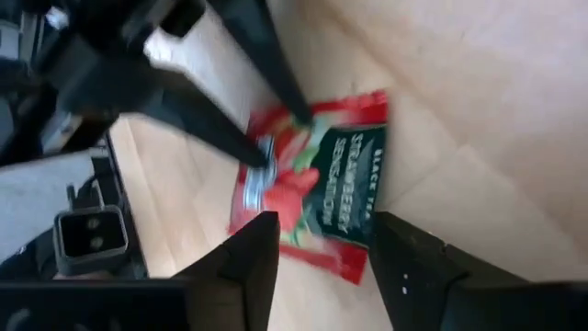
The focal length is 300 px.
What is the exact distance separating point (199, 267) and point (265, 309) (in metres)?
0.028

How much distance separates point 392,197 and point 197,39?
167 mm

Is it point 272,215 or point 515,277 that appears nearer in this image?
point 515,277

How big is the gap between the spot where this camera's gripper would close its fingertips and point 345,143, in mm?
28

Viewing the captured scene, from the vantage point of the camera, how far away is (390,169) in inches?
4.04

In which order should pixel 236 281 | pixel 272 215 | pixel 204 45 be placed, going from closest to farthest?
pixel 236 281 < pixel 272 215 < pixel 204 45

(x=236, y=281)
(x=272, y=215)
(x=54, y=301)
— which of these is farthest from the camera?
(x=272, y=215)

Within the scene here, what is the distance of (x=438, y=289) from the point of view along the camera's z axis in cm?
6.4

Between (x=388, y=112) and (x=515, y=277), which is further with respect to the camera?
(x=388, y=112)

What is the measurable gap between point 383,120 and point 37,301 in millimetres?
96

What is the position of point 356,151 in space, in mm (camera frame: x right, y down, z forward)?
(21, -6, 107)

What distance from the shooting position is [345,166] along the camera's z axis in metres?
0.109

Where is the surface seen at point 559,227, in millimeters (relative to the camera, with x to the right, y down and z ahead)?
(66, 15, 75)

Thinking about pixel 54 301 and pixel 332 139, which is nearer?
pixel 54 301

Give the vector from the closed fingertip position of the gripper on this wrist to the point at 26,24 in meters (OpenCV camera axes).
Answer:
(-0.125, -0.080, 0.018)

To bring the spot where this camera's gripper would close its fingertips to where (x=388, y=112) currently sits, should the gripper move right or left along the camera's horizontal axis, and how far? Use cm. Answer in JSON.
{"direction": "right", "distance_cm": 2.1}

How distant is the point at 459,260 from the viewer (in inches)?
2.66

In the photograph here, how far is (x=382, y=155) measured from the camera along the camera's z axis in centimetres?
10.2

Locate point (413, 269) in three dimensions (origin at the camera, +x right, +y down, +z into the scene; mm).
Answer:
(29, 25, 74)

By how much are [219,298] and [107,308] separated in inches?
0.59

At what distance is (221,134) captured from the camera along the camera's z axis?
12.0 centimetres

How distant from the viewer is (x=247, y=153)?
4.91 inches

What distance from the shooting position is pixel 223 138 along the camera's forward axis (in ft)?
0.398

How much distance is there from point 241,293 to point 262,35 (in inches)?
3.34

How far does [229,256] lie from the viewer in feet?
0.226

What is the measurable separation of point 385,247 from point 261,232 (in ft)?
0.124

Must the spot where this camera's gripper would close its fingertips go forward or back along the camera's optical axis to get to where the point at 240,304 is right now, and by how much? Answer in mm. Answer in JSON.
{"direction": "back", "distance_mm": 52}
